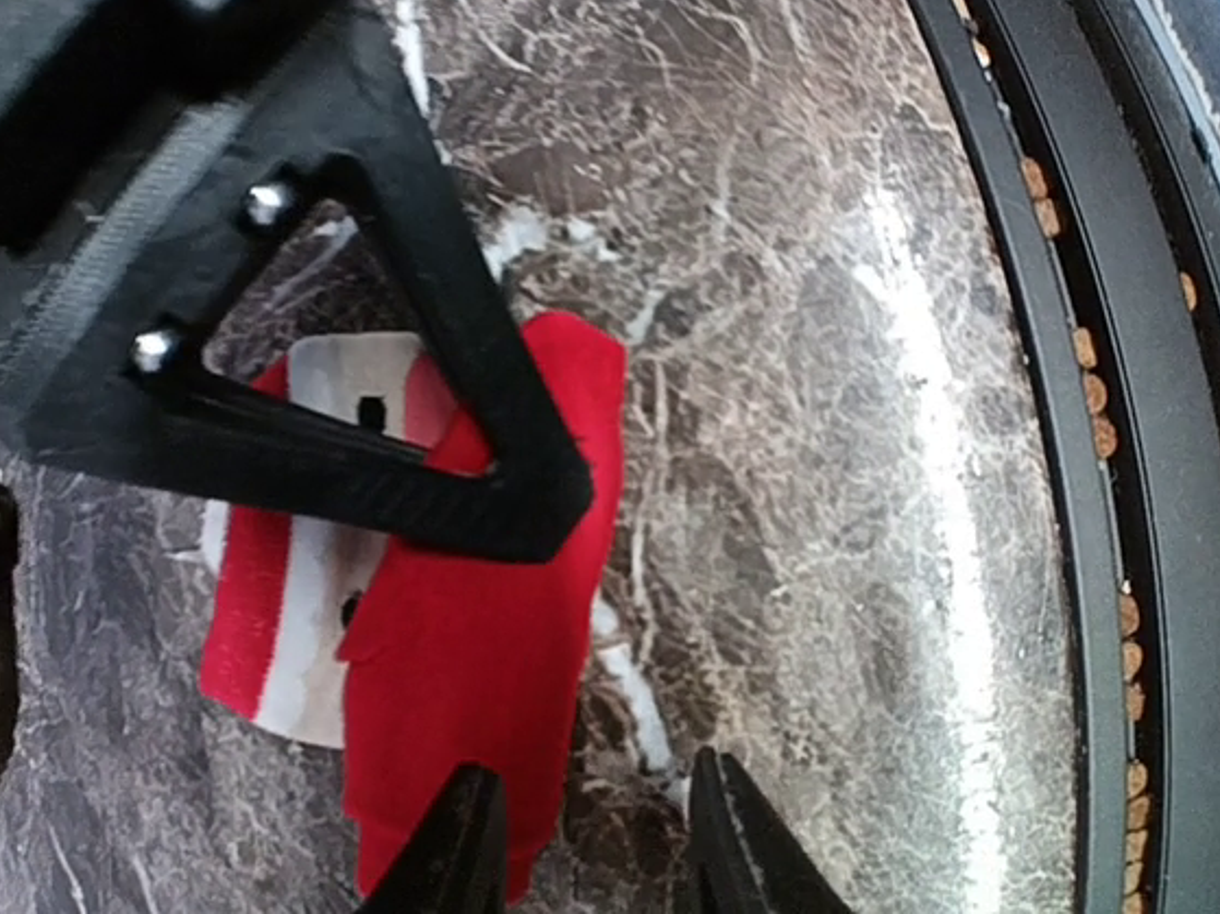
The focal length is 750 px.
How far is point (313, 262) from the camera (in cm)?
15.6
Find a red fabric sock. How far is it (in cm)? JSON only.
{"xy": [463, 651], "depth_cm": 10.5}
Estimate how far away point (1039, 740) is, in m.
0.11
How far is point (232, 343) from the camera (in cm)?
15.7
